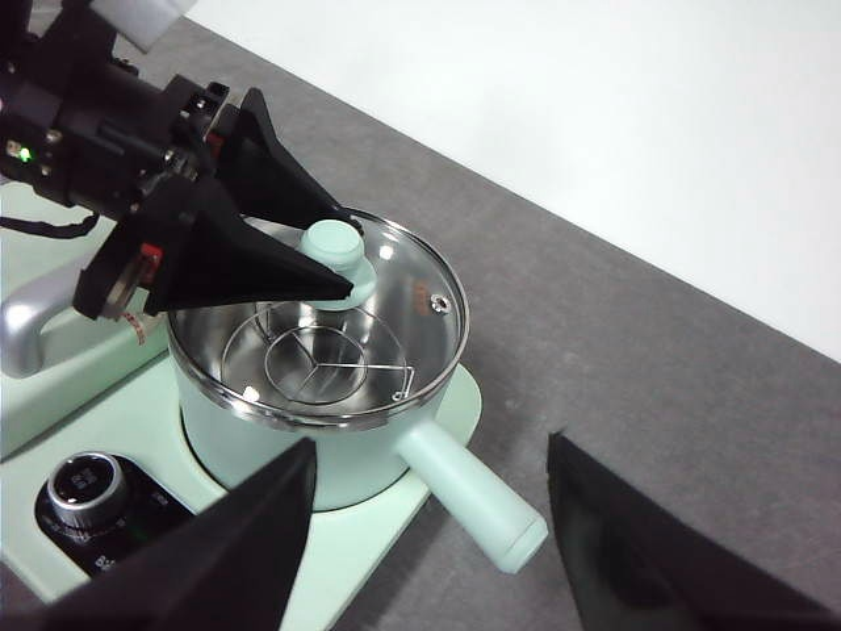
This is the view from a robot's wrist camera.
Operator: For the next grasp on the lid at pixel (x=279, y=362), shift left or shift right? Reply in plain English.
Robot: To bring the tool in line with the lid at pixel (x=279, y=362), nudge it left.
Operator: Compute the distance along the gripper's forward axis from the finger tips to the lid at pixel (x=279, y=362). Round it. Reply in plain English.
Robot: Measured along the approach axis, the fingertips are short of the lid at pixel (x=279, y=362) by 21 cm.
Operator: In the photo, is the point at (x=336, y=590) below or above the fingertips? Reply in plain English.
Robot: In the photo, the point at (x=336, y=590) is below the fingertips.
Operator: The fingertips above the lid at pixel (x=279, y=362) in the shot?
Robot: No.
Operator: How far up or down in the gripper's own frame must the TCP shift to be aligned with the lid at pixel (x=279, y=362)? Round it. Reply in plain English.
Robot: The up/down offset of the lid at pixel (x=279, y=362) from the tool axis, in the tool frame, is 8 cm down.
